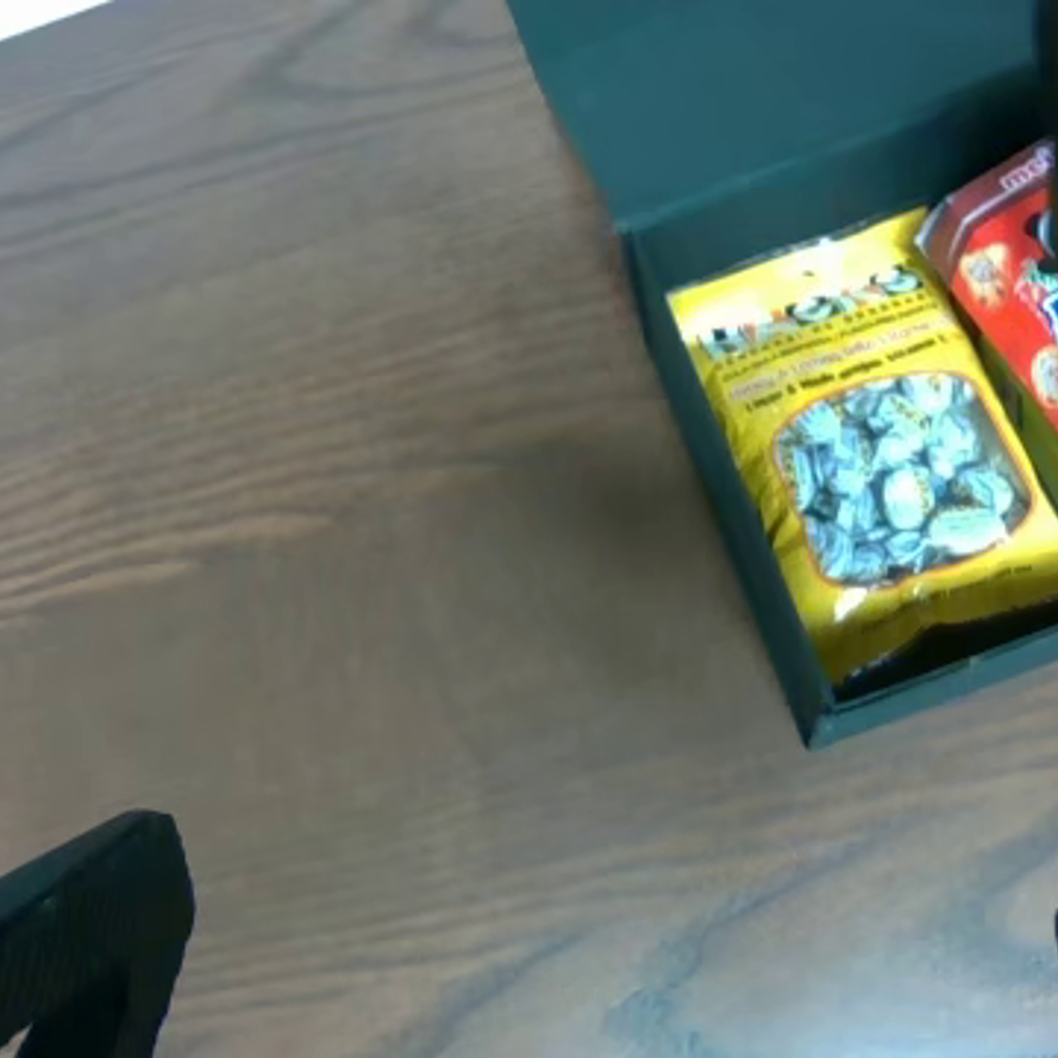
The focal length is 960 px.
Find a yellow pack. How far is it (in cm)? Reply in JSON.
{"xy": [924, 542], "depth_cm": 33.4}
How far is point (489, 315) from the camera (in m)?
0.426
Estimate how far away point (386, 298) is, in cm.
43.7
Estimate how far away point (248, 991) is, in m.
0.351
